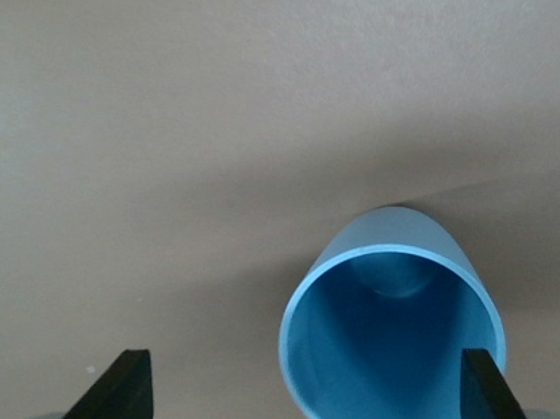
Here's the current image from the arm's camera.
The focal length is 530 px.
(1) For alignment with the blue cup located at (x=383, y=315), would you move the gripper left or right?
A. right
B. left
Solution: A.
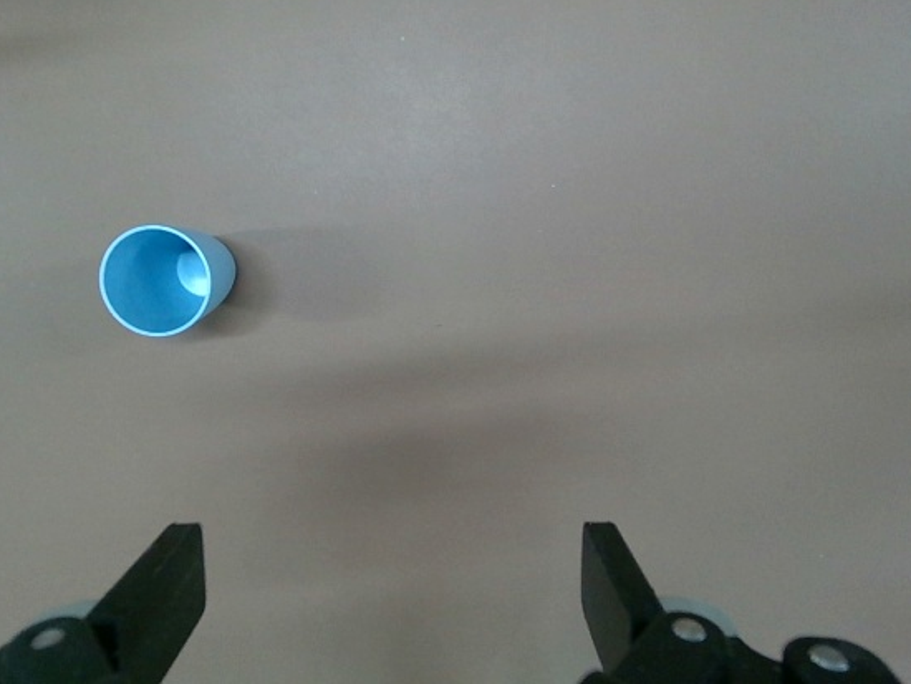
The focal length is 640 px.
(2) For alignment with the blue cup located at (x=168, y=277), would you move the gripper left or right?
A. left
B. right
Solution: A.
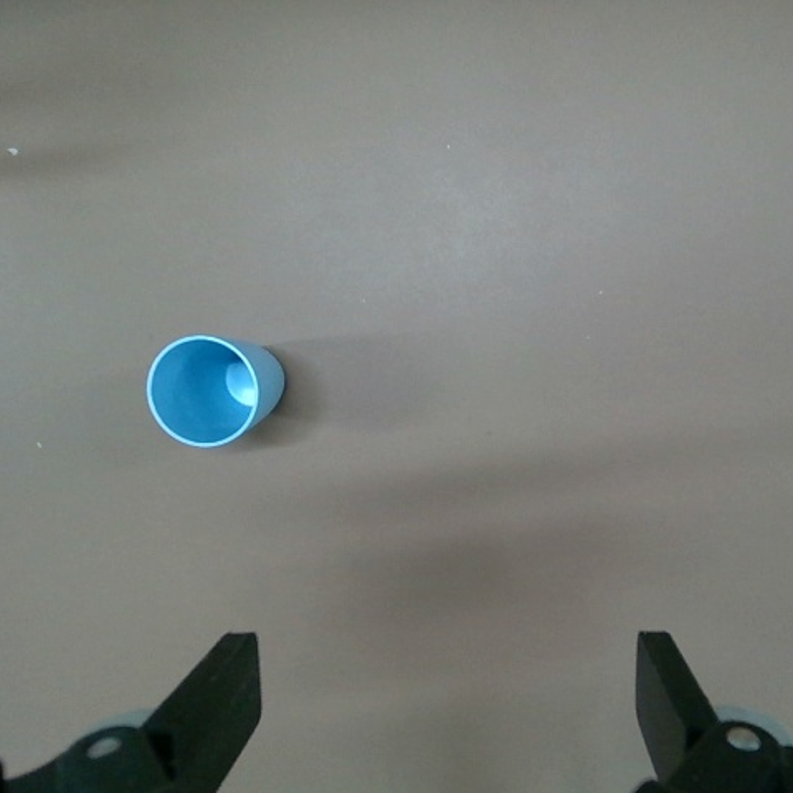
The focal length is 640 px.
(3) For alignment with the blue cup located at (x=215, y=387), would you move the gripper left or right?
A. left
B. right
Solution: A.
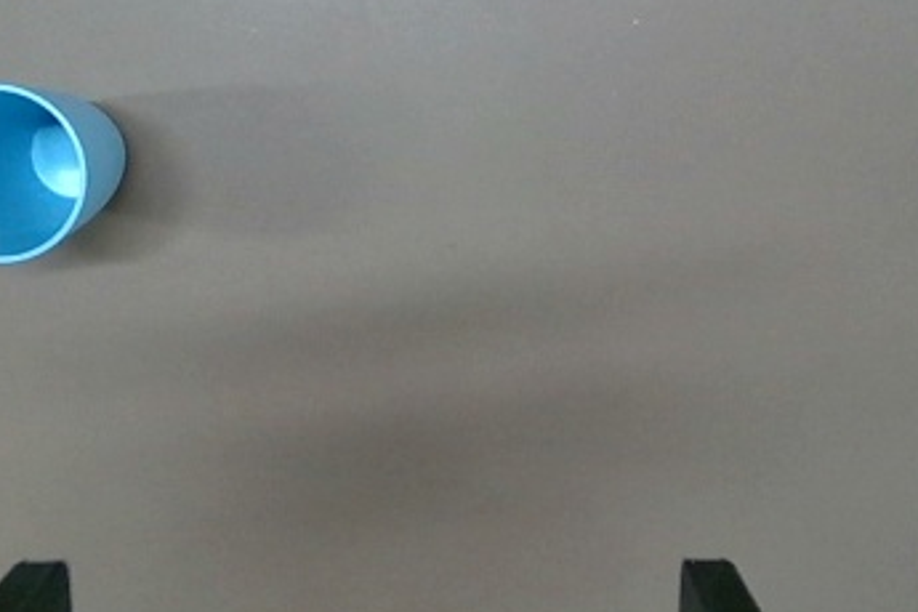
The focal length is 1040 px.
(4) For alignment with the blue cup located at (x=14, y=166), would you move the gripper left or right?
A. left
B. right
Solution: A.
